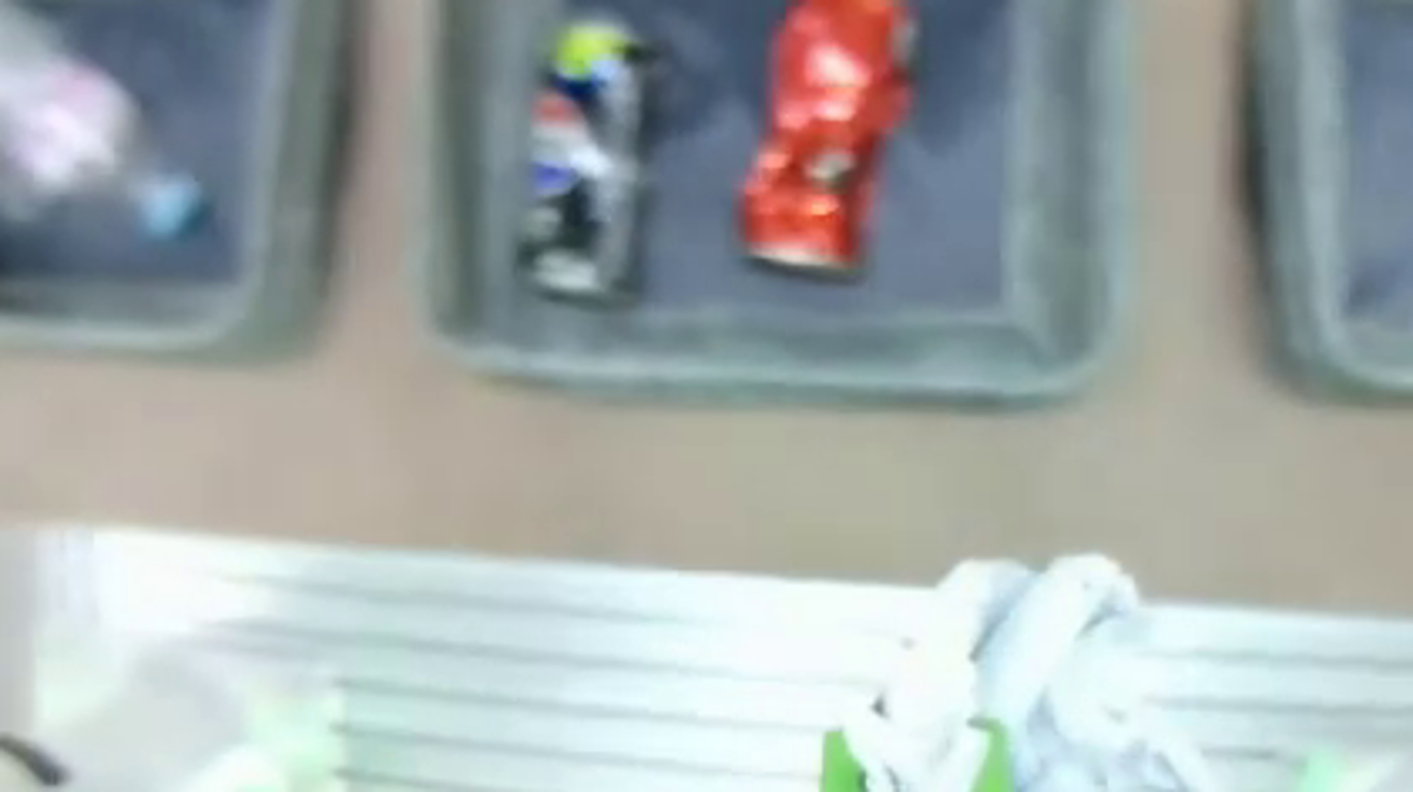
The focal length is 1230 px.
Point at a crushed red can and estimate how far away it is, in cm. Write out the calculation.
Location: (844, 45)
Edge pixels: (770, 111), (888, 137)
Span in the image = √((888 - 770)² + (137 - 111)²) = 121 px
True span ≈ 5.2 cm
Distance = focal length · true span / span in the image = 1230 · 5.2 / 121 = 52.9 cm
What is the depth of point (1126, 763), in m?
0.144
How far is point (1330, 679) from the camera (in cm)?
71.2
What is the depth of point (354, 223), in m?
0.543
